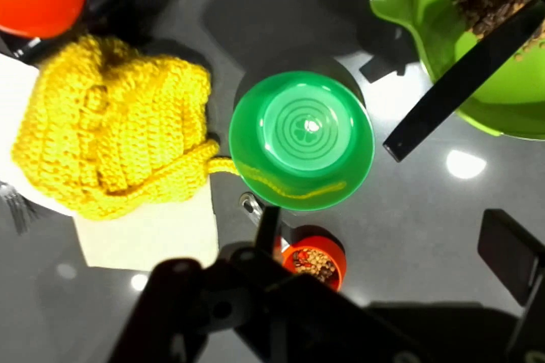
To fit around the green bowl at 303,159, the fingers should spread 12.4 cm.
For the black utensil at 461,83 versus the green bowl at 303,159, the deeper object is the green bowl.
